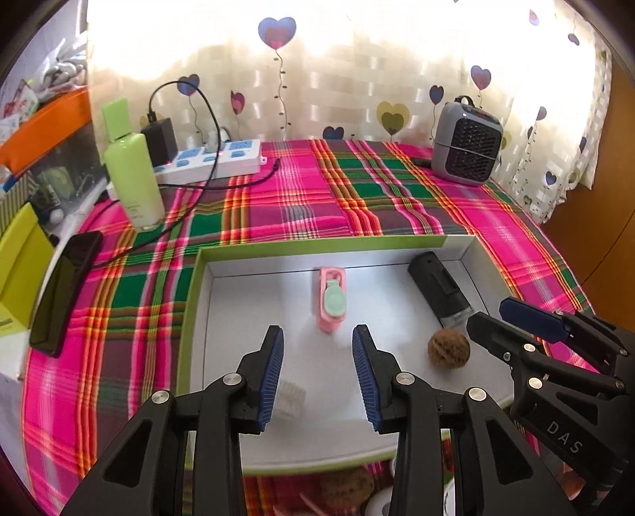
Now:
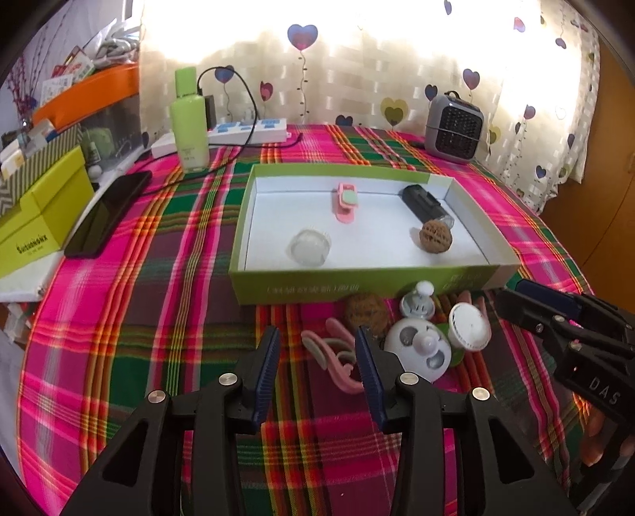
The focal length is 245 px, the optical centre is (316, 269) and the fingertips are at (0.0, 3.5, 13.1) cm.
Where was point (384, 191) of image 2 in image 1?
[384, 262]
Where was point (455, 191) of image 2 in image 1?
[476, 255]
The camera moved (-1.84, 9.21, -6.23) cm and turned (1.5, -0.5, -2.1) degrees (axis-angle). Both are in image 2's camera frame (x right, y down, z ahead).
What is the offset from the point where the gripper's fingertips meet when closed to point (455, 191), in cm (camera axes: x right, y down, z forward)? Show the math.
Same point in image 1: (476, 255)
Lens distortion: too large to triangulate
Estimated depth ≈ 25.3 cm
Right of the camera ≈ 16.9 cm
Down from the camera ≈ -9.5 cm
From the fingertips = (right, down, depth) - fingertips = (16.9, -9.5, 25.3) - (0.0, 3.5, 13.1) = (16.9, -13.0, 12.2) cm
Would closing now pinch that exact spot? no
